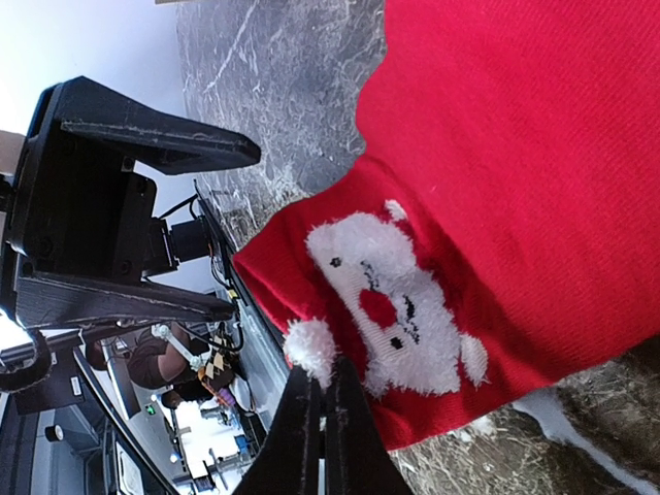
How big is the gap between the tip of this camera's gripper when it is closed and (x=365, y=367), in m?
0.012

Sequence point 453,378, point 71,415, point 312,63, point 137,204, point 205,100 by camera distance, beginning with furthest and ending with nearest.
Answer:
point 71,415, point 205,100, point 137,204, point 312,63, point 453,378

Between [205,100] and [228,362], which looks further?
[228,362]

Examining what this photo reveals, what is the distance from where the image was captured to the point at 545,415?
6.7 cm

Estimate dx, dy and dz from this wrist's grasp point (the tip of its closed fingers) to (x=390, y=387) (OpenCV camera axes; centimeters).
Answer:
(1.7, 0.5, 0.3)

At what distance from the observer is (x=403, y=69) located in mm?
70

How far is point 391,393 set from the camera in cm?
8.3

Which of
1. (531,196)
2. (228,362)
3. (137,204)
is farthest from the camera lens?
(228,362)

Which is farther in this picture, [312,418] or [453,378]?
[453,378]

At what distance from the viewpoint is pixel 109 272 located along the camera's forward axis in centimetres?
14.1

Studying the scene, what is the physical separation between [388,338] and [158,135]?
0.090 meters

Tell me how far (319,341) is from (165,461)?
414.0cm

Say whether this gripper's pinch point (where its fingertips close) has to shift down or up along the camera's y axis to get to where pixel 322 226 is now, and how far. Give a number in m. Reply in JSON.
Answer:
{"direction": "up", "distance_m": 0.036}

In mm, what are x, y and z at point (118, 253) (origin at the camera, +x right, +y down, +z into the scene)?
(-92, 2, 144)

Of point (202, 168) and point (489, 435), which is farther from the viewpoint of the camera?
point (202, 168)

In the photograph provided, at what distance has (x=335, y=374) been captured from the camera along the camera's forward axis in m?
0.069

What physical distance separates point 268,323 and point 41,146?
26.7cm

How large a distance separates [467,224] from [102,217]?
0.144 meters

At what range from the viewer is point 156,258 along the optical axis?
1.599ft

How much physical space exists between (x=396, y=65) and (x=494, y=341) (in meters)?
0.067

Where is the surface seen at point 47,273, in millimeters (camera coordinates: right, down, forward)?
(-90, 8, 93)

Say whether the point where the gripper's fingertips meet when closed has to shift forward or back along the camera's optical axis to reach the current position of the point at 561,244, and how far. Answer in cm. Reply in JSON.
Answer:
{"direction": "back", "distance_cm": 3.0}

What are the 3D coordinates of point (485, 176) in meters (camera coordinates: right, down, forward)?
(0.032, -0.014, 0.063)

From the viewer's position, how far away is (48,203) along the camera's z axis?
10.6cm

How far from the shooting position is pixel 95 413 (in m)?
3.417

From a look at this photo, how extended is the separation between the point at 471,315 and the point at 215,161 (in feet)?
0.306

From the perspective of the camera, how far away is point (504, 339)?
69mm
